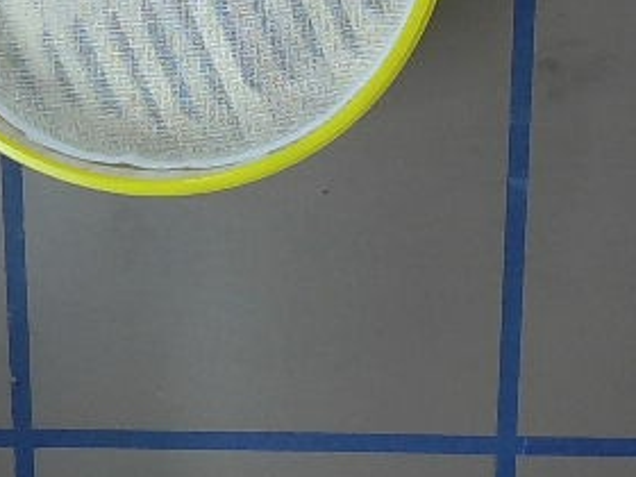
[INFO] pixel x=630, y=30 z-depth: 18.8 inches
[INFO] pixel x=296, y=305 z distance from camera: 20.7 inches
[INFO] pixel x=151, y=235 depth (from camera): 20.5 inches
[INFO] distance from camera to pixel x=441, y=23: 19.0 inches
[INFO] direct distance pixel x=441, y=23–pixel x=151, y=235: 6.8 inches
